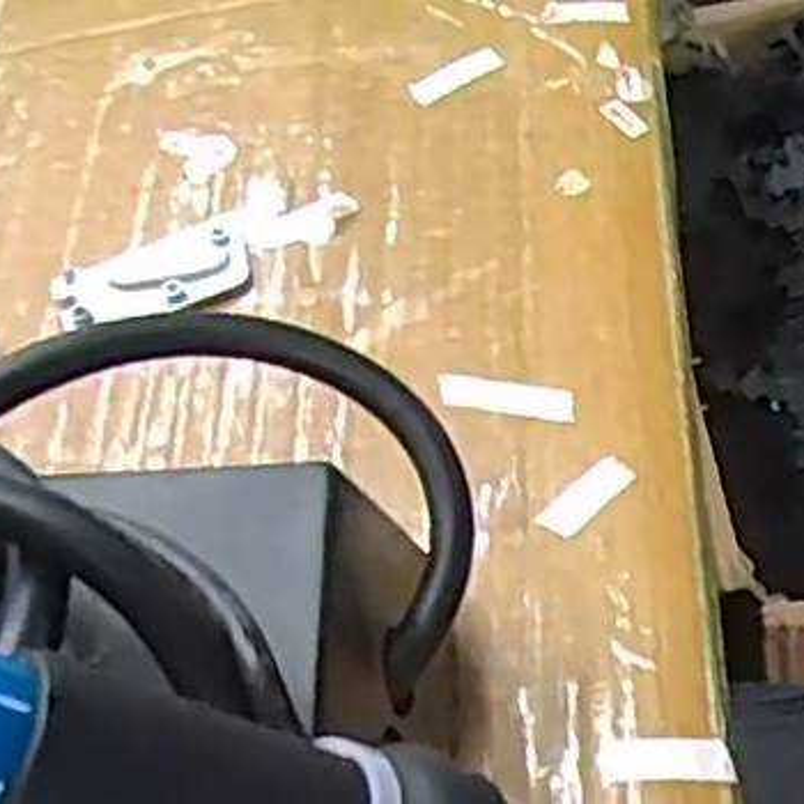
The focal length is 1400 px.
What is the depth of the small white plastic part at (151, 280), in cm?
25.1
